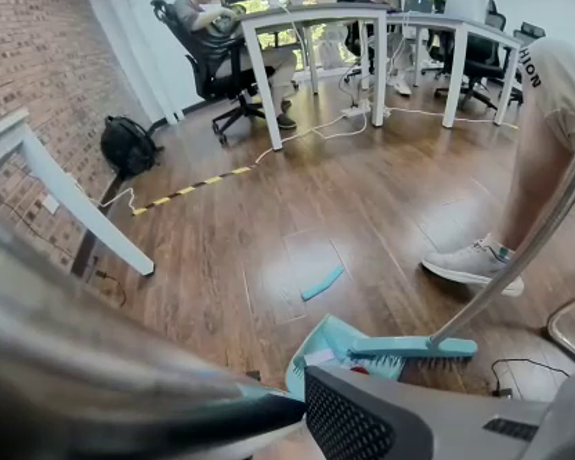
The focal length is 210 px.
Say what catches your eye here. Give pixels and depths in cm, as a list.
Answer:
- dustpan handle (318, 341): 51.3 cm

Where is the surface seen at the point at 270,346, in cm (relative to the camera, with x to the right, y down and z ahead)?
(-5.0, 33.2, 53.6)

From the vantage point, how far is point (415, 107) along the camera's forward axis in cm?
173.6

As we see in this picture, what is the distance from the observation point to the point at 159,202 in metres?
1.177

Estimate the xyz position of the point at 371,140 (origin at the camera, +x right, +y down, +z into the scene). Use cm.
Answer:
(54.0, -59.7, 129.3)

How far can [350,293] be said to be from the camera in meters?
0.612

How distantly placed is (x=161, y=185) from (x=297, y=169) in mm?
948

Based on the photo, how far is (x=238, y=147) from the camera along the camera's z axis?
146.2 centimetres

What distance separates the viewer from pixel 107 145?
4.437 feet

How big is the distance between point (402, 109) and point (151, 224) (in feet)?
7.146

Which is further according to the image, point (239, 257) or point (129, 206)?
point (129, 206)

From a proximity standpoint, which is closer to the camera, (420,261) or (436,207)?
(420,261)

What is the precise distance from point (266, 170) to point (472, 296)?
1.107m

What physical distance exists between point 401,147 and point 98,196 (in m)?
2.097

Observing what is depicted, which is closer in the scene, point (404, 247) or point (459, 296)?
point (459, 296)

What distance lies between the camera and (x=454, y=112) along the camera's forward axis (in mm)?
1377

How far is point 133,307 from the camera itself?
0.694 m

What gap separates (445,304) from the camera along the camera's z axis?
529 millimetres
